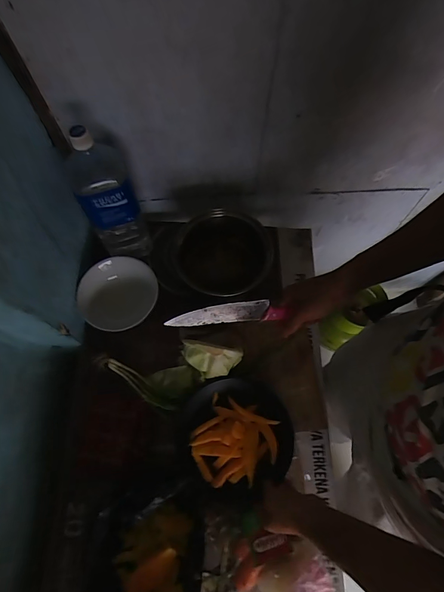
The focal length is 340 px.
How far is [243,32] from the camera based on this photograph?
45.1 cm

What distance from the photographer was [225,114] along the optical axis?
574mm

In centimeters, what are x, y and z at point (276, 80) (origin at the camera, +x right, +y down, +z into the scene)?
(8.3, -32.7, 52.2)

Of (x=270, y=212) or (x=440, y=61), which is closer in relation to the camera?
(x=440, y=61)

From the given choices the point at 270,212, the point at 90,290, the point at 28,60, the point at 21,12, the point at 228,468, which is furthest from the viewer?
the point at 270,212

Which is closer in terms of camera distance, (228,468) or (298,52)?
(298,52)

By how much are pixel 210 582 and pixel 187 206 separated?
71.9 centimetres

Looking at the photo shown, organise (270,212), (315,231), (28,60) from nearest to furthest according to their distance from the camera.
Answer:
(28,60), (270,212), (315,231)

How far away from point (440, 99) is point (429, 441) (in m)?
0.559

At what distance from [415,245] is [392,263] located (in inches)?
1.35

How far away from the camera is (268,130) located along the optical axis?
0.617 m

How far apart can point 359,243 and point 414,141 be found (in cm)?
38.6

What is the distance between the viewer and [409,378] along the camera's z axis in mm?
317

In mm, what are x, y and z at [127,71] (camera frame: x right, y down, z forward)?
(-134, -318, 488)

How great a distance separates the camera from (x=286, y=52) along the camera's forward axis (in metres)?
0.482

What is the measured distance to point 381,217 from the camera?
0.897 metres

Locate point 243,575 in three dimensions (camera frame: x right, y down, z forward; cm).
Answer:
(3.3, 42.7, 52.4)

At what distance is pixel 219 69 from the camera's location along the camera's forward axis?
495 millimetres

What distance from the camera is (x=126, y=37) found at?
1.456 ft

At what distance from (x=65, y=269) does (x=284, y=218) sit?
20.65 inches

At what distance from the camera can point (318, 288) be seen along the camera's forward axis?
48.9 cm

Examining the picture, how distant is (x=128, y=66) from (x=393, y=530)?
2.315 feet

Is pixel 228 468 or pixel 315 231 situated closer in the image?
pixel 228 468
